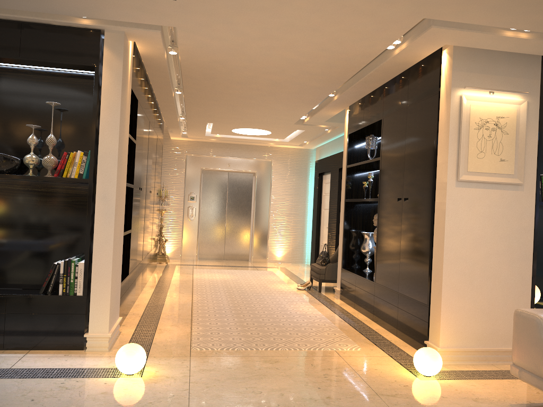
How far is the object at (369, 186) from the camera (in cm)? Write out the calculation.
Edge pixels: (369, 172), (365, 198)
Actual size ≈ 35.3 cm
Size in the image = √((369 − 365)² + (198 − 172)²) = 26 px
Focal length ≈ 470 px
Depth = focal length × actual size / size in the image = 470 × 35.3 / 26 = 638.1 cm
